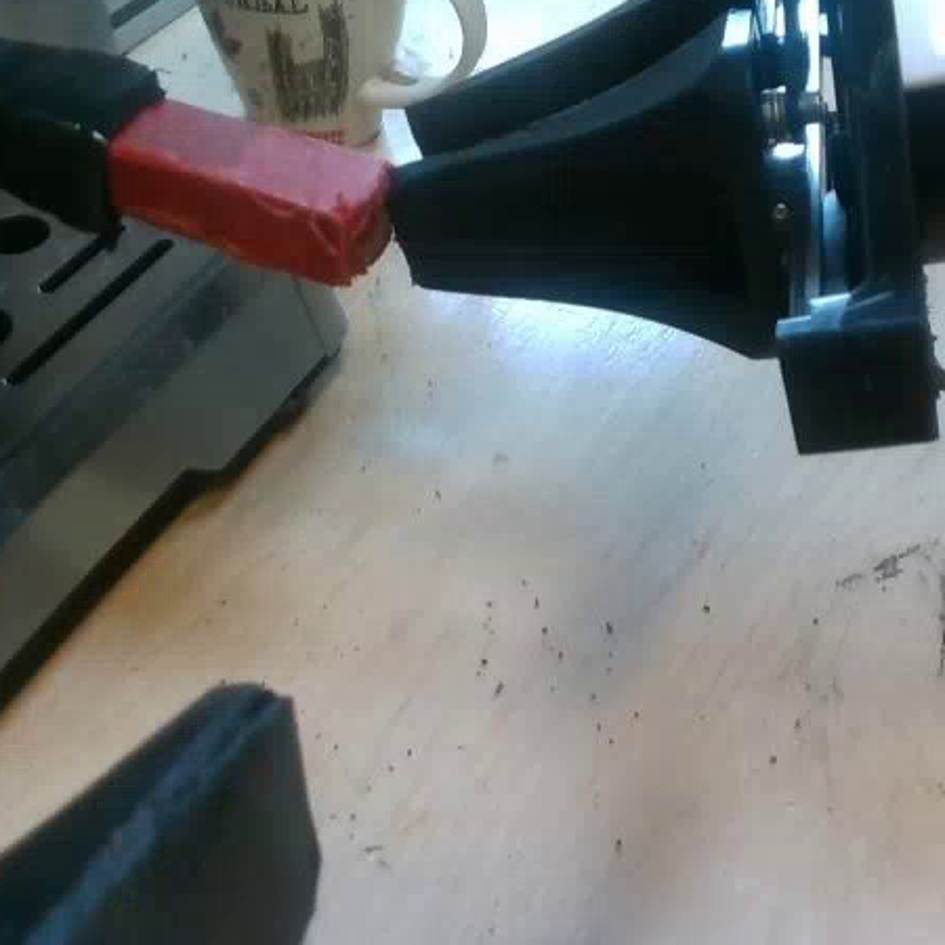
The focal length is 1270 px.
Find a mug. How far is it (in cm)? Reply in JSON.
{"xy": [303, 11], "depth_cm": 42.9}
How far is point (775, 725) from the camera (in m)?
0.327
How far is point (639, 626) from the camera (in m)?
0.346
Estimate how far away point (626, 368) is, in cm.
42.2
